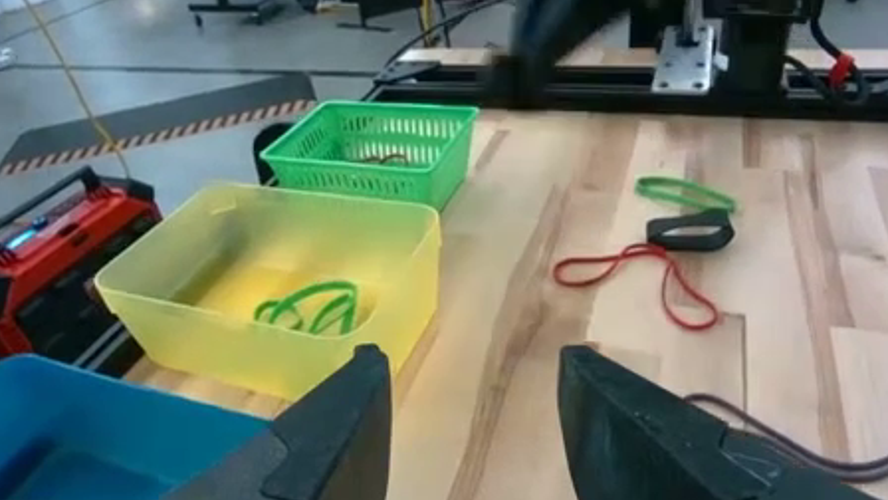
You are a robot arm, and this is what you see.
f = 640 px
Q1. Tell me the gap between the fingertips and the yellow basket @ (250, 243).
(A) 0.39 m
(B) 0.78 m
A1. (A) 0.39 m

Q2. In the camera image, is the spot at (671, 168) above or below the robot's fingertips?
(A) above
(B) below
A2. (A) above

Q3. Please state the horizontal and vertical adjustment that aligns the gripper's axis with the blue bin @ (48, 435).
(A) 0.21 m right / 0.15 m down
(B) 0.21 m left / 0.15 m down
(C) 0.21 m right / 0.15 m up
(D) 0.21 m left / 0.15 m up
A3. (B) 0.21 m left / 0.15 m down

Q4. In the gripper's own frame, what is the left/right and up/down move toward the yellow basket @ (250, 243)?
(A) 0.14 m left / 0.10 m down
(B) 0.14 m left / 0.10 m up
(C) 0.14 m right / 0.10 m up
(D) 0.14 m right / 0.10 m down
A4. (A) 0.14 m left / 0.10 m down

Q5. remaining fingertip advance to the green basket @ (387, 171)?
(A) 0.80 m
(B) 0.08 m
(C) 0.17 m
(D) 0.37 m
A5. (D) 0.37 m

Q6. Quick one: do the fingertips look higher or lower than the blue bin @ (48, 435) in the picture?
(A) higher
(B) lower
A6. (A) higher

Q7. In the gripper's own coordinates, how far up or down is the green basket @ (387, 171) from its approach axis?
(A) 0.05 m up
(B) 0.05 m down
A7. (B) 0.05 m down

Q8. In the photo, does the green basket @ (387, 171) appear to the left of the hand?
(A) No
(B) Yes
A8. (B) Yes

